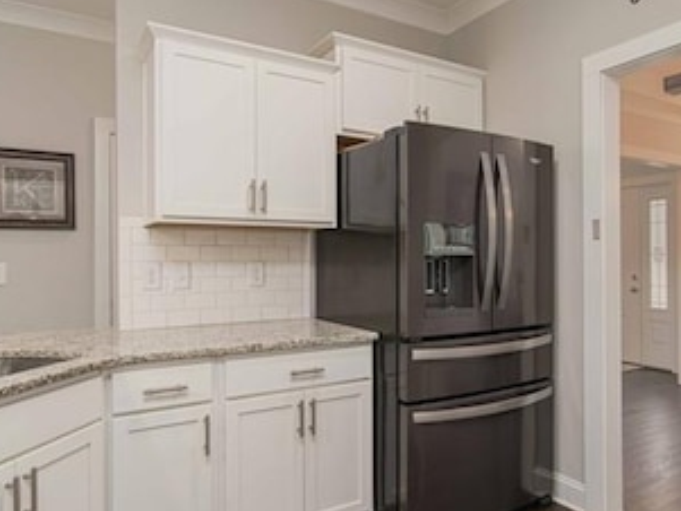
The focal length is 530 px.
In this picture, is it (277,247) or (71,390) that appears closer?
(71,390)

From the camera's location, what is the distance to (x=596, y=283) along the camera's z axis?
2.50 m

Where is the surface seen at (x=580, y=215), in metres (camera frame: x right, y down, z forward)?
(1.17, -0.19, 2.57)

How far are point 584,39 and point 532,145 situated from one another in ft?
1.89

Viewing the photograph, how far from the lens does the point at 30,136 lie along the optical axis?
3307 mm

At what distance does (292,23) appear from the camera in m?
2.87

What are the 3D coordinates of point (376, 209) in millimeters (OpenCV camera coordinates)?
(165, -206, 2358)

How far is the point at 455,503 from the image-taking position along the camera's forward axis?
7.44 ft

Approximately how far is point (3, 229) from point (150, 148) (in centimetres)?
156

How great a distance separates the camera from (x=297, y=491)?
2.14 metres

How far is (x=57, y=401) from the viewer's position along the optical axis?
1613 millimetres

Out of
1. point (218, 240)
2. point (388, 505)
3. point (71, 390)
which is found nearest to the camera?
point (71, 390)

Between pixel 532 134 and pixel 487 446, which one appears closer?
pixel 487 446

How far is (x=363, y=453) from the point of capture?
2.30 metres

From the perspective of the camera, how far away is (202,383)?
6.47 feet

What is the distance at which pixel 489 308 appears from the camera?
7.80 ft

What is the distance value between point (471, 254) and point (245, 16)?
1670 mm

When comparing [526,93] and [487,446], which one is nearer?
[487,446]

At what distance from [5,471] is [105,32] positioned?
2945 mm

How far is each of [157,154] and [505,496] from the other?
85.1 inches

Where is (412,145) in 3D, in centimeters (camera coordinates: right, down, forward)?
(30, -45, 219)

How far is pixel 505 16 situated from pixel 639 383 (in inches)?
152

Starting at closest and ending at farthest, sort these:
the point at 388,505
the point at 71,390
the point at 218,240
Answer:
the point at 71,390 → the point at 388,505 → the point at 218,240
